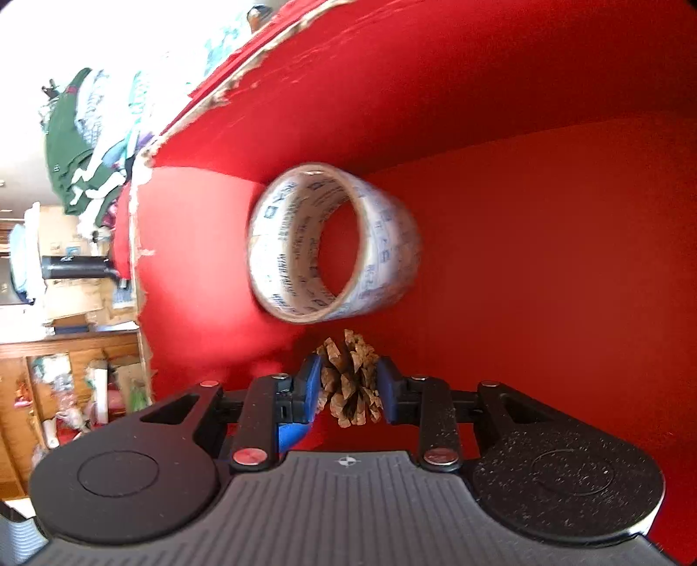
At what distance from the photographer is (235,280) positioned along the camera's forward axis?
0.654 ft

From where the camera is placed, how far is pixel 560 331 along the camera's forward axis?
0.15 metres

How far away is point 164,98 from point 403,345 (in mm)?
454

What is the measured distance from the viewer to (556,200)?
144mm

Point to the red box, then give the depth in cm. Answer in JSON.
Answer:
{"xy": [545, 283], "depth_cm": 15.1}

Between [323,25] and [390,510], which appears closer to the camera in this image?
[390,510]

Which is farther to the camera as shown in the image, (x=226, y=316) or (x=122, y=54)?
(x=122, y=54)

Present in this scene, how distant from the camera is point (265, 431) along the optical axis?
0.210 feet

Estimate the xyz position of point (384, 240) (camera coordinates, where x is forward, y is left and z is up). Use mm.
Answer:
(158, -17, 21)

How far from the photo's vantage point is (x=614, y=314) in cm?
12.7

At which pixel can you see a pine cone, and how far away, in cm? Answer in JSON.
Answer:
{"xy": [352, 383], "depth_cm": 13.8}

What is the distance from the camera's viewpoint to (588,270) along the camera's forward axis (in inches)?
5.35

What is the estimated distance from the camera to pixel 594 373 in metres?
0.13

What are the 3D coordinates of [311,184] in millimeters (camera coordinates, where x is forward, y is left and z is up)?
(184, 22, 57)

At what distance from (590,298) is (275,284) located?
0.18 meters

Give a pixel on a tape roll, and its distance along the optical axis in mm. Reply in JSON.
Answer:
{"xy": [333, 244], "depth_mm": 226}

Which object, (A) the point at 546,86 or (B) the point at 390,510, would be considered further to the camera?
(A) the point at 546,86

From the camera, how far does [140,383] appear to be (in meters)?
1.66

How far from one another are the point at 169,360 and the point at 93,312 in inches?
46.80

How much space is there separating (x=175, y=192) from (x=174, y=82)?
34.2 cm
